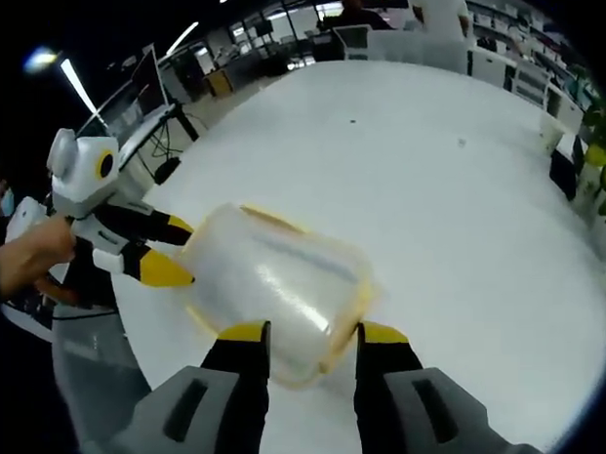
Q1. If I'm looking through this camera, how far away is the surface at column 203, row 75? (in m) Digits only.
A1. 3.660

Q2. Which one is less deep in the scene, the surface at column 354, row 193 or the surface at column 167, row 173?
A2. surface at column 354, row 193

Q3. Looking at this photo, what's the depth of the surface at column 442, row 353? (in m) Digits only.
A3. 0.129

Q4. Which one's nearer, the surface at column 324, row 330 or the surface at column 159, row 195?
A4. surface at column 324, row 330

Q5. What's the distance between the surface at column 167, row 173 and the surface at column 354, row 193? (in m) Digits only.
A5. 0.525

